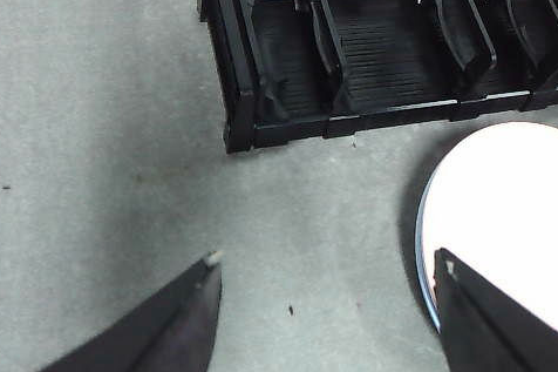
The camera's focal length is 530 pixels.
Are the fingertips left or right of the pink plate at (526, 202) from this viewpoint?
left
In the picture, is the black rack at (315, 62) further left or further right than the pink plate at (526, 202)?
left
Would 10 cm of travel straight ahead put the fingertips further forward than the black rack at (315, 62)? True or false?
false
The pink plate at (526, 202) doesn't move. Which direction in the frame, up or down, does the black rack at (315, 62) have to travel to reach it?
down
